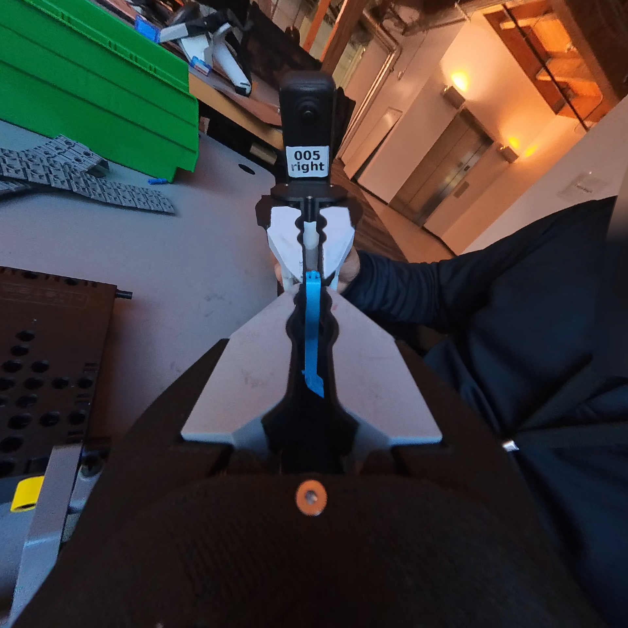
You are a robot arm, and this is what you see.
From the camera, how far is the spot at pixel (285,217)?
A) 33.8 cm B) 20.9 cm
B

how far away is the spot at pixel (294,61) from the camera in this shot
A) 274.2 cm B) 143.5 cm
B

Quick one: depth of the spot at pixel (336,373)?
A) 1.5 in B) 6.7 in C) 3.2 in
C

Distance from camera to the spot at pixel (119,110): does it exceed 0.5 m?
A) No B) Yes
A

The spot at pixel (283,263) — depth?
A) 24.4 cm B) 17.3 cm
B

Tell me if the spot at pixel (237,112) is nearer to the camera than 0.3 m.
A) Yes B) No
B

